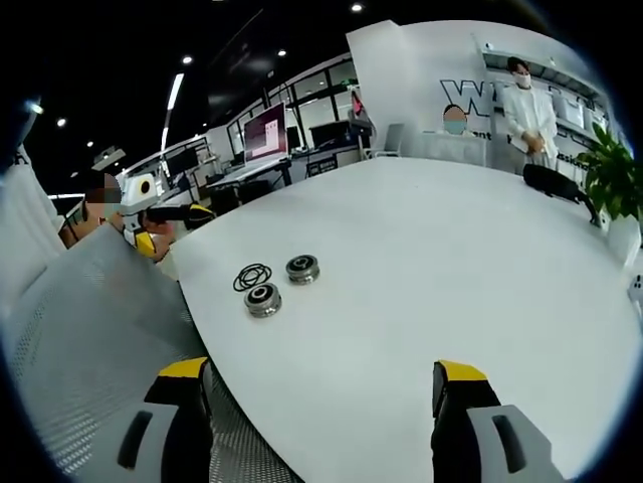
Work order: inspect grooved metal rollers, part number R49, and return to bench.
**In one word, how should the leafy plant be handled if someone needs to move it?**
Gently

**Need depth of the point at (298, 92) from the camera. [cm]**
Depth: 305.8 centimetres.

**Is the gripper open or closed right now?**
It's open.

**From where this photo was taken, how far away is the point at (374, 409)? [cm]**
The camera is 12.5 centimetres from the point at (374, 409).

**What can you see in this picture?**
A white table with two round metal parts, some black rings and a dark object on it, plus a potted plant, a computer screen and people in the background.

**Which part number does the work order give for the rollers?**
R49

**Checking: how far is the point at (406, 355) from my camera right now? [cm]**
15.8 centimetres.

